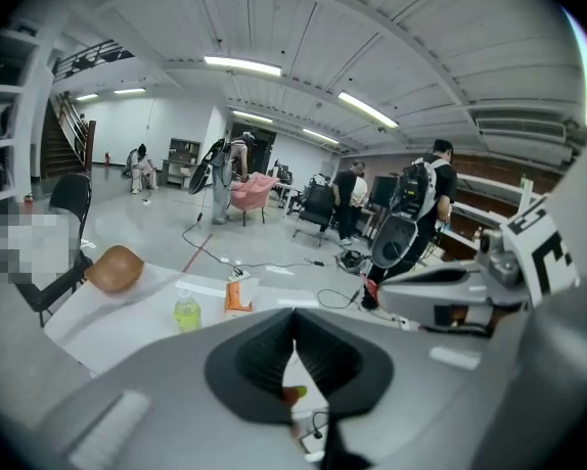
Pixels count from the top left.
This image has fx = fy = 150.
Work out how far the surface at (369,319) is from the camera's viewpoint. (in m) Number only.
1.23
At what distance from the camera does the surface at (267,126) appear (m)? Number only.
4.28
How far away does the surface at (234,275) sit from the point where this was shot (m)? Number only.
1.23
Is the gap between the camera and the surface at (208,243) smaller than 0.8 m?
No
How long would a straight line from the surface at (204,194) to the surface at (339,293) be (m)? Number only.
3.70
Estimate the true distance between the surface at (208,243) and the surface at (234,275). (in m) Number only.
0.66
